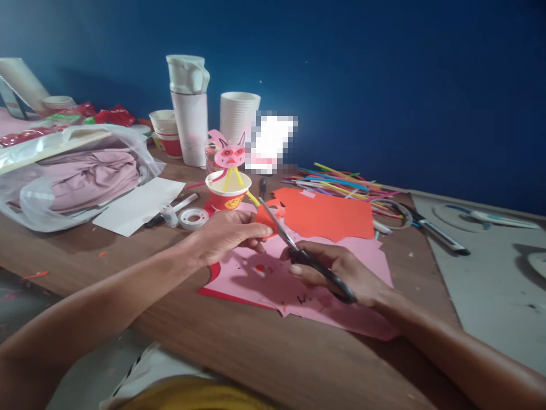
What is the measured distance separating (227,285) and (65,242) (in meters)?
0.28

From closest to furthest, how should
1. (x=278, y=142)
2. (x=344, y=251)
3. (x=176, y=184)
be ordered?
(x=344, y=251), (x=176, y=184), (x=278, y=142)

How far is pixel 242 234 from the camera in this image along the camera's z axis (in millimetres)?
185

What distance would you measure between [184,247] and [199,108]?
330 mm

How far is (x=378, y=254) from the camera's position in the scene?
34.6 cm

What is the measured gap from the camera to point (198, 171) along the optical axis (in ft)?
1.33

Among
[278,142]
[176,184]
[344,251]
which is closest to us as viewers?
[344,251]

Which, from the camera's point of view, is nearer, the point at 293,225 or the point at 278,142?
the point at 293,225

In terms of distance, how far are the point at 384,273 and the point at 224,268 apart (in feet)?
0.80

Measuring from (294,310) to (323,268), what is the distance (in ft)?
0.33

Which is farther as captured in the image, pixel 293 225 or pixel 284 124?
pixel 284 124

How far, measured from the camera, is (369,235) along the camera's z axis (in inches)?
14.58

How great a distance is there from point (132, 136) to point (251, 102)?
244 millimetres

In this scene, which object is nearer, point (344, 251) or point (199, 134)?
point (344, 251)

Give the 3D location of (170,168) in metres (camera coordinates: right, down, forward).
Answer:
(-0.254, -0.121, 0.398)

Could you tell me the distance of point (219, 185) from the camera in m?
0.31

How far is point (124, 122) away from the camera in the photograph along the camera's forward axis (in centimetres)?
40.6

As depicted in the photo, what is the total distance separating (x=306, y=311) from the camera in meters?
0.24

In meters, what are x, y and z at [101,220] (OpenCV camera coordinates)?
(-0.298, 0.036, 0.248)

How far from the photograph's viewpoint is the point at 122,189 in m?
0.28

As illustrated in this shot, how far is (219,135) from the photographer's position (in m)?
0.20

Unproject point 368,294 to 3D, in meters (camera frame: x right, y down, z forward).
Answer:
(0.089, 0.115, 0.203)

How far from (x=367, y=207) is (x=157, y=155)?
0.53 metres
